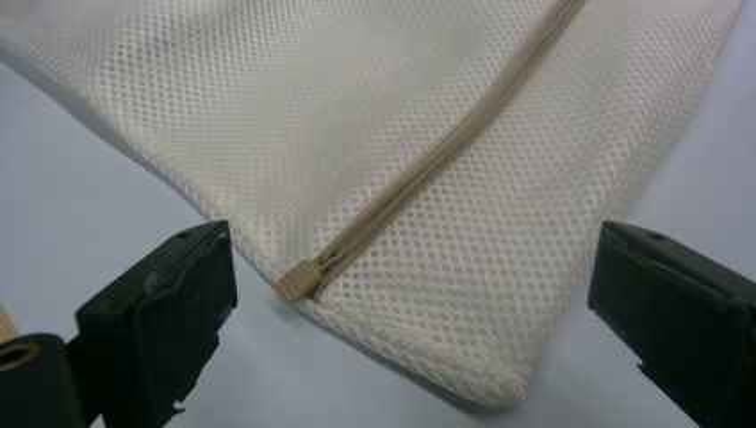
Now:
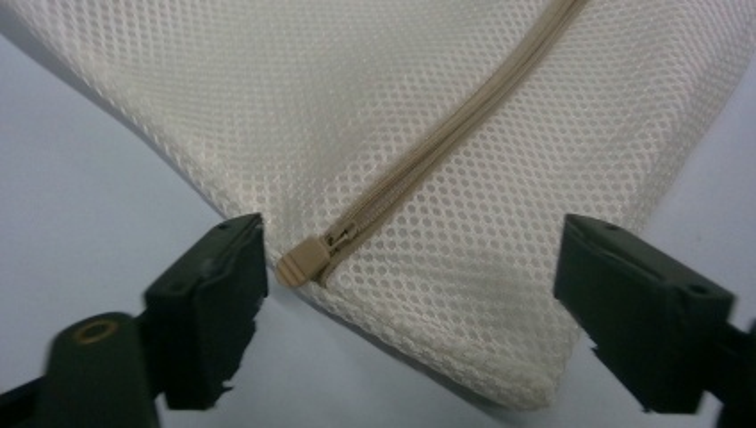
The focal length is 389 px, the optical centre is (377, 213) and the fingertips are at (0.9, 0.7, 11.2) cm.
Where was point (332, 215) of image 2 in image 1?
[324, 242]
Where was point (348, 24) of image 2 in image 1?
[344, 86]
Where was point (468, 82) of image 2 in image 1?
[443, 124]
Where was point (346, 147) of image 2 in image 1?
[338, 185]
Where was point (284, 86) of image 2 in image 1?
[290, 141]
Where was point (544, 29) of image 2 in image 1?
[511, 73]
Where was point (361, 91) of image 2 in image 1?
[351, 139]
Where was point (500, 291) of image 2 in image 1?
[473, 300]
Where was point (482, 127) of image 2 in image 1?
[456, 161]
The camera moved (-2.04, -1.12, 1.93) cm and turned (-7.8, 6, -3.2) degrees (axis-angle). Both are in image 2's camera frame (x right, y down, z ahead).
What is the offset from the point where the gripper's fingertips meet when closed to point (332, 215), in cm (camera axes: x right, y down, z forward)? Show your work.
In image 1: (324, 242)
Lens distortion: small
Without the rotation = (324, 242) rotated by (7.8, -6, 3.2) degrees = (282, 185)
Shift in x = 282 - 332 = -50 px
Pixels from centre = 282 - 377 = -95 px
Depth = (focal length * move right - pixels from centre * move ahead) / shift = (389 * (-2.04) - (-95) * 1.93) / (-50) = (-793.56 - (-183.35)) / (-50) = -610.21 / (-50) = 12.2 cm
Right of the camera = (x - centre x) * depth / focal length = (332 - 377) * 12.2 / 389 = -1.4 cm
Down from the camera = (y - centre y) * depth / focal length = (215 - 213) * 12.2 / 389 = 0.1 cm
Offset = (right, down, depth) - fingertips = (-1.4, 0.1, 12.2) - (0.9, 0.7, 11.2) = (-2.3, -0.6, 1.0) cm
If I closed now, would that point be between the fingertips? maybe
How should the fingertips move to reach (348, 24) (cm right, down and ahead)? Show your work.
In image 1: (344, 86)
Lens distortion: small
Without the rotation = (344, 86) rotated by (7.8, -6, 3.2) degrees = (309, 19)
Shift in x = 309 - 348 = -39 px
Pixels from centre = 309 - 377 = -68 px
Depth = (focal length * move right - pixels from centre * move ahead) / shift = (389 * (-2.04) - (-68) * 1.93) / (-39) = (-793.56 - (-131.24)) / (-39) = -662.32 / (-39) = 17.0 cm
Right of the camera = (x - centre x) * depth / focal length = (348 - 377) * 17.0 / 389 = -1.3 cm
Down from the camera = (y - centre y) * depth / focal length = (24 - 213) * 17.0 / 389 = -8.3 cm
Offset = (right, down, depth) - fingertips = (-1.3, -8.3, 17.0) - (0.9, 0.7, 11.2) = (-2.2, -9.0, 5.8) cm
If I closed now, would that point be between the fingertips? no
